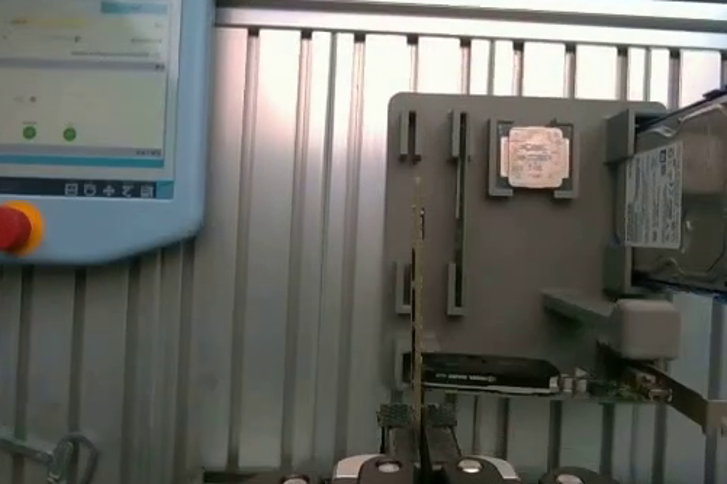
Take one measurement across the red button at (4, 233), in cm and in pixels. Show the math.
True span ≈ 2.9 cm
Endpoints: (4, 206), (4, 251)
Span in the image = 251 - 206 = 45 px
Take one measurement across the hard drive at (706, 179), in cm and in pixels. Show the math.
True span ≈ 10.3 cm
Endpoints: (697, 288), (713, 97)
Span in the image = √((713 - 697)² + (288 - 97)²) = 192 px
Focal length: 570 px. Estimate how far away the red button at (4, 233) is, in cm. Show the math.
Depth = focal length · true span / span in the image = 570 · 2.9 / 45 = 36.7 cm
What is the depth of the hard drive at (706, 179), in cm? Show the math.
Depth = focal length · true span / span in the image = 570 · 10.3 / 192 = 30.6 cm
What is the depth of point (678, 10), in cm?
43.2
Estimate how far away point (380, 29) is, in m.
0.430
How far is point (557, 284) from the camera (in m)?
0.419
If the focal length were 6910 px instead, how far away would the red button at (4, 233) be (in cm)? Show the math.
Depth = focal length · true span / span in the image = 6910 · 2.9 / 45 = 445.3 cm
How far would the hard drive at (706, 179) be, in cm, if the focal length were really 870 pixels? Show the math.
Depth = focal length · true span / span in the image = 870 · 10.3 / 192 = 46.7 cm
